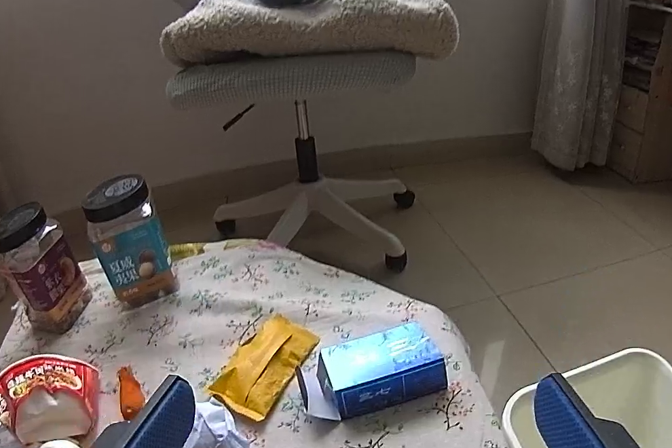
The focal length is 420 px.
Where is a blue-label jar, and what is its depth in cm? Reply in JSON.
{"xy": [127, 238], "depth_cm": 46.2}
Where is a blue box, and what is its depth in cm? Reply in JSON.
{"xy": [372, 372], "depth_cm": 36.9}
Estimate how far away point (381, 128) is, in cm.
143.4
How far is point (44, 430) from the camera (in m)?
0.296
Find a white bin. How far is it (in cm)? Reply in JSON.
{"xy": [632, 388], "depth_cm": 40.9}
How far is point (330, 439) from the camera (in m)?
0.357
